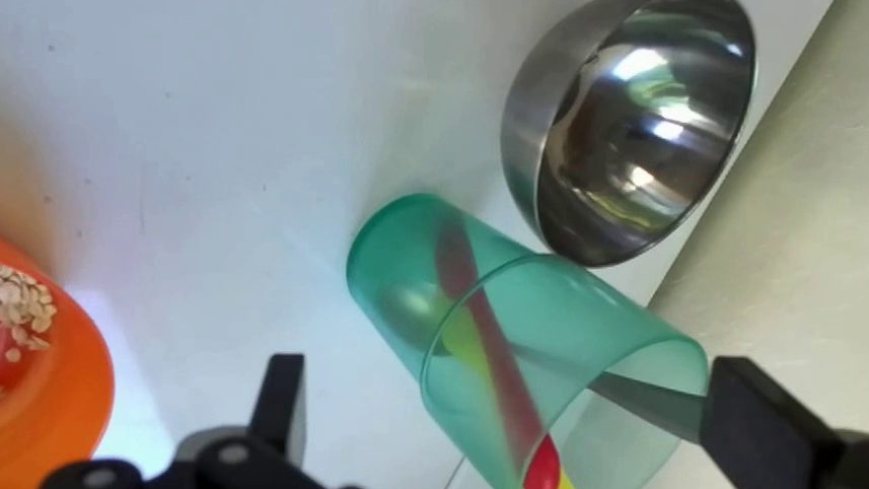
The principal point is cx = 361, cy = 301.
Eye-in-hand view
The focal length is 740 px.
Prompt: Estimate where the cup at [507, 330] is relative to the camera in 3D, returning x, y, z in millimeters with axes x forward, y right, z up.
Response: (259, 50, -10)

